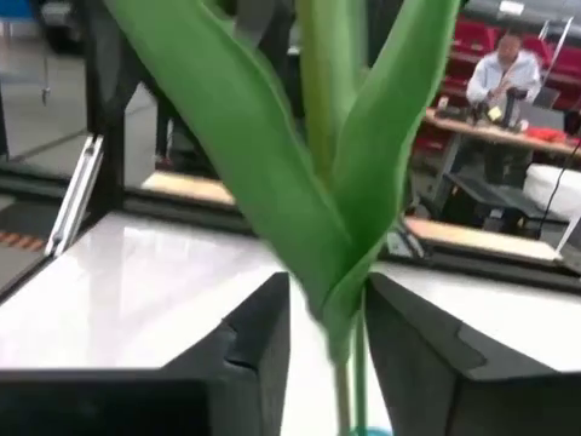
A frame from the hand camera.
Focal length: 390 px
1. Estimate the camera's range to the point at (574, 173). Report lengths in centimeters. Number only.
252.9
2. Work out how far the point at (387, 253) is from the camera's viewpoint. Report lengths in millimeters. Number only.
542
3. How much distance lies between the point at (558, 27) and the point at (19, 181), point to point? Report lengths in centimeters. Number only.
465.3
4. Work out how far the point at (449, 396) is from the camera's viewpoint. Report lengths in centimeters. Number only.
5.9
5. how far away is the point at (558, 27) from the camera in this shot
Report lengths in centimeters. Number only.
369.2
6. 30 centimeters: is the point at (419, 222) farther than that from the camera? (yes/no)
Yes.
